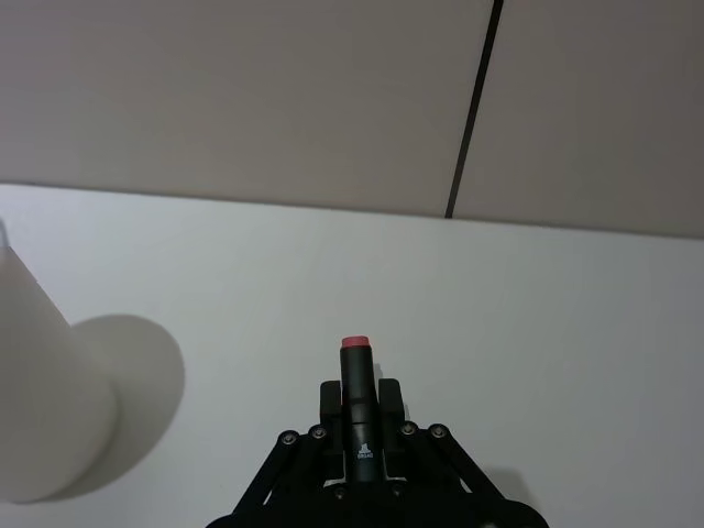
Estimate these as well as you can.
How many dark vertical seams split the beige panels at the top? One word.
One
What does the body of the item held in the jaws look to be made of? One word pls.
Plastic
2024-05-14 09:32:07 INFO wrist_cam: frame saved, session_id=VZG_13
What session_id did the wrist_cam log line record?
The session_id recorded is VZG_13.
Which is the more distant of the red-tipped marker at 354,380 and the spot at 483,156?
Out of the red-tipped marker at 354,380 and the spot at 483,156, the one further from the camera is the spot at 483,156.
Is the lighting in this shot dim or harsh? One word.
Dim
